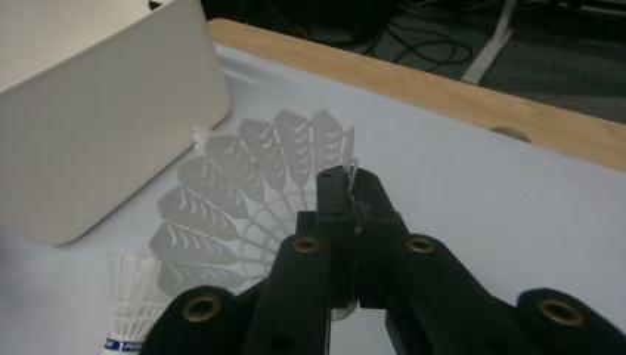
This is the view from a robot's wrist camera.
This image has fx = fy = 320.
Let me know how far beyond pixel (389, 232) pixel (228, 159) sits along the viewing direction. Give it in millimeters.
Around 88 mm deeper.
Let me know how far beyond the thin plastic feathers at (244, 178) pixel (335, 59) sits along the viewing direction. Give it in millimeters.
Around 320 mm deeper.
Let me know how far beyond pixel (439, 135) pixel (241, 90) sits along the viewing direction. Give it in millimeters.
Around 82 mm deeper.
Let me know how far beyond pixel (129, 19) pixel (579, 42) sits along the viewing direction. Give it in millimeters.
Around 1057 mm deeper.
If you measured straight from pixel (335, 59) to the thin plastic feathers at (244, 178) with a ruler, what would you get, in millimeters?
That's roughly 373 mm.
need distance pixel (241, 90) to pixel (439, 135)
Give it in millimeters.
254 mm or so.
